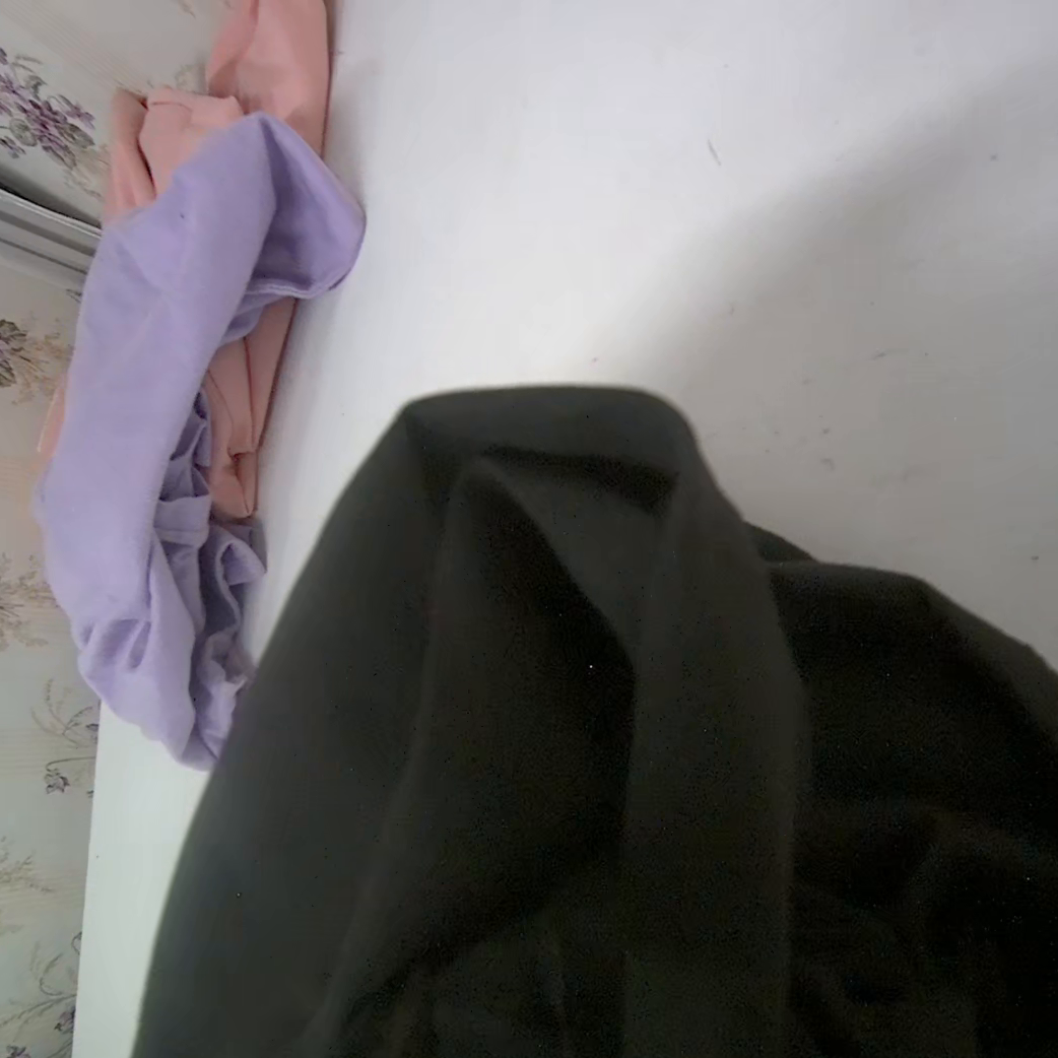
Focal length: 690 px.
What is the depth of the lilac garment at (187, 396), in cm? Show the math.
Real size ~ 29.8 cm
Edges: (107, 704), (262, 113)
Size in the image = sqrt((262 - 107)**2 + (704 - 113)**2) = 611 px
Depth = focal length * real size / size in the image = 690 * 29.8 / 611 = 33.7 cm
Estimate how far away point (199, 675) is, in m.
0.378
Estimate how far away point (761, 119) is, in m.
0.196
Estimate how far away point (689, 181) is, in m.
0.211
